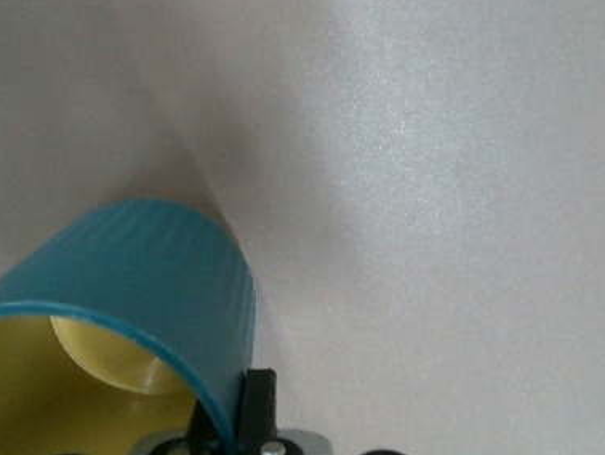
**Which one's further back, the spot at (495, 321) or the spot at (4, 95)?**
The more distant is the spot at (495, 321).

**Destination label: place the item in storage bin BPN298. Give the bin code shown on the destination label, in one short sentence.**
The bin code is BPN298.

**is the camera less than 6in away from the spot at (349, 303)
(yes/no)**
No

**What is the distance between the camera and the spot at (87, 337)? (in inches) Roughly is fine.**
It's roughly 8in from the lens.

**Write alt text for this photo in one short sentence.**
A blue cup with a yellow interior lies at the lower left against a plain pale grey surface.

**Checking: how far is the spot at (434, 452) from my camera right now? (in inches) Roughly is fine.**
It's about 10in away.

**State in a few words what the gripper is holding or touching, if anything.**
A blue cup with a yellow inside

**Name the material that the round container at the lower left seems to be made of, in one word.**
Plastic

